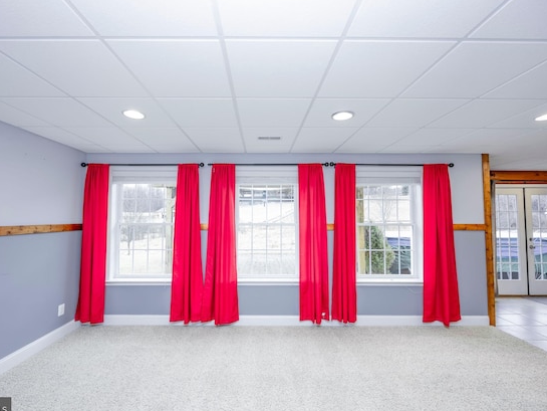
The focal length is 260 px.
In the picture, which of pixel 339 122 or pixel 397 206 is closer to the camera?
pixel 339 122

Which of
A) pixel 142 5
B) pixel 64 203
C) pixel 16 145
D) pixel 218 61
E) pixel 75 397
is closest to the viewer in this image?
pixel 142 5

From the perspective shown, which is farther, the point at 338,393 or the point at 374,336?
the point at 374,336

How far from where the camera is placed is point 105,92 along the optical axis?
1.83m

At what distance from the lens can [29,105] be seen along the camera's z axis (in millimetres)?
2010

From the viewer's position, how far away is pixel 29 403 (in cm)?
196

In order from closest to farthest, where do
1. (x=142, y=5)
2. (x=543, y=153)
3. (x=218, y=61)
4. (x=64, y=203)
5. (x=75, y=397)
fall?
(x=142, y=5)
(x=218, y=61)
(x=75, y=397)
(x=64, y=203)
(x=543, y=153)

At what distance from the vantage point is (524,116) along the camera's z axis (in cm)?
241

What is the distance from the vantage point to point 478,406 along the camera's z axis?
6.84 feet

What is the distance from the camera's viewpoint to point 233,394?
2135 mm

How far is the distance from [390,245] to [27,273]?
178 inches

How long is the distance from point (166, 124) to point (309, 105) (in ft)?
4.53

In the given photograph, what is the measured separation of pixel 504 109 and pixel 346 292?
2.54 meters

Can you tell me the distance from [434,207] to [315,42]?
317 cm

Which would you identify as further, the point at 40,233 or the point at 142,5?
the point at 40,233

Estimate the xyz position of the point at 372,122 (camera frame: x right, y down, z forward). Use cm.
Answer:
(93, -79, 250)

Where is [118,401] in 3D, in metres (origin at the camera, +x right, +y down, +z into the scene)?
(-1.23, 1.55, 2.01)

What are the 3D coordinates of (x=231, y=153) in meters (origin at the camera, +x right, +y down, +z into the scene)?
(-0.60, -0.74, 3.64)

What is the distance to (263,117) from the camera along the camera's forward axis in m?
2.32

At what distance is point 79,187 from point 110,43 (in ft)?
9.42

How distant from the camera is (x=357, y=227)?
3966 millimetres

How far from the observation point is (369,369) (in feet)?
8.39

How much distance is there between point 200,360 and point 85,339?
1556 mm
